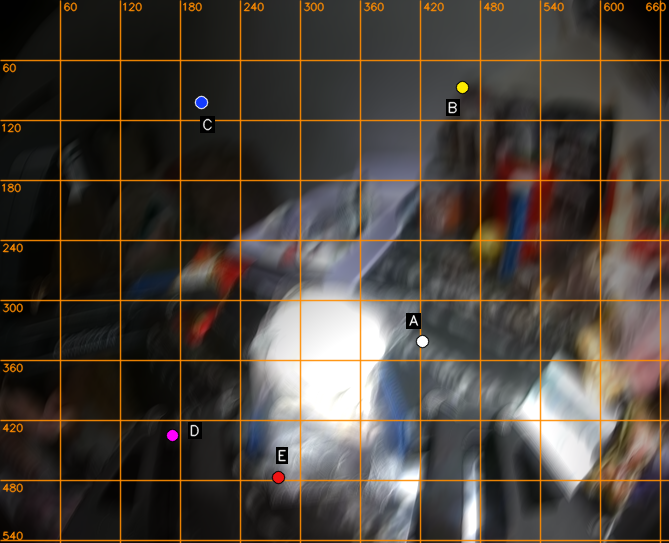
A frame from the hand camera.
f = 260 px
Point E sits 76 millimeters from the camera.
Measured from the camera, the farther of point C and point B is point C.
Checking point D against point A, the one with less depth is point D.
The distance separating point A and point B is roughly 560 millimeters.
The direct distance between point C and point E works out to 1691 millimeters.
